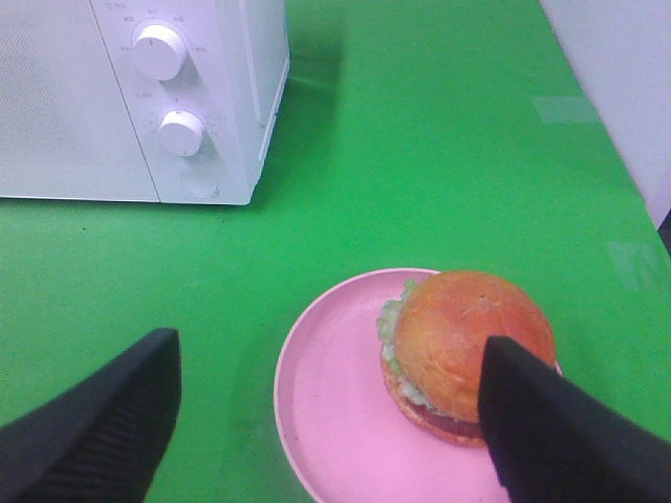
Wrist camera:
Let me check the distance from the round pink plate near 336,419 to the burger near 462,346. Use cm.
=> 12.2 centimeters
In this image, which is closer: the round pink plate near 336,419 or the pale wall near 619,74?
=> The round pink plate
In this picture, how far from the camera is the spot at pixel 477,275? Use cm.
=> 35.1 centimeters
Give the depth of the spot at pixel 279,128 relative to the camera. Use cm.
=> 62.4 centimeters
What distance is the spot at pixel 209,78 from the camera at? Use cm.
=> 41.8 centimeters
